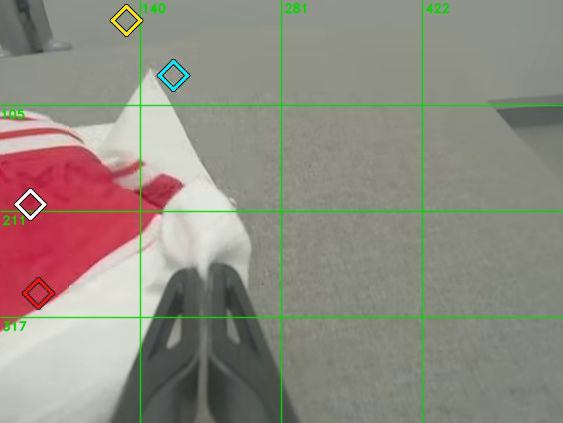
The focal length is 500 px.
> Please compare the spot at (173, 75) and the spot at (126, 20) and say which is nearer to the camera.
The spot at (173, 75)
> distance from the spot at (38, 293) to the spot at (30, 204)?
1.5 inches
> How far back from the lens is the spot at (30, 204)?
7.1 inches
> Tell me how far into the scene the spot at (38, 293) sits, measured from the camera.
6.4 inches
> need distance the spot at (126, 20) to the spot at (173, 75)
14.0 inches
